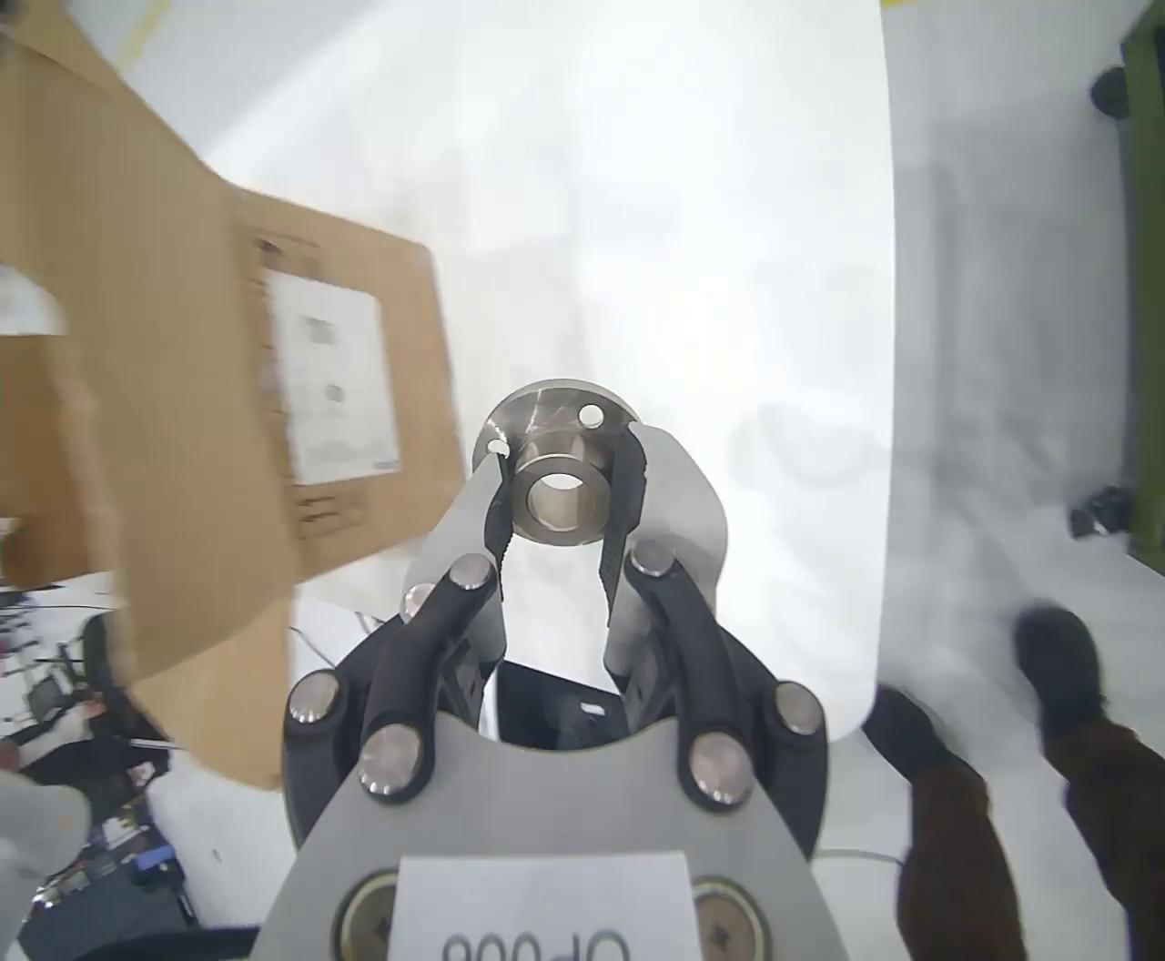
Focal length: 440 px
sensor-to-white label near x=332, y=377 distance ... 11.1 in
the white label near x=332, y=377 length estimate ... 5.1 in
